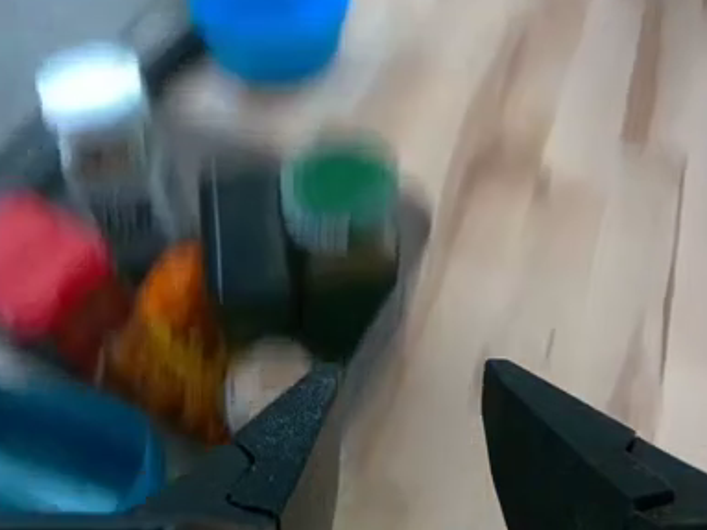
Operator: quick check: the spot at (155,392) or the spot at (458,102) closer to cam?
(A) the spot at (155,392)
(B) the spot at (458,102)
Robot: A
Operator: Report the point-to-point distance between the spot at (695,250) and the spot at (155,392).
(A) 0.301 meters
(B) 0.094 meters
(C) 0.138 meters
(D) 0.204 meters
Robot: A
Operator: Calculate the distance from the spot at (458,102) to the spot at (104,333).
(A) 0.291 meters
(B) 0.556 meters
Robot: A
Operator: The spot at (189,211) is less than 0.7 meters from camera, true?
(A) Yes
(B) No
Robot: A
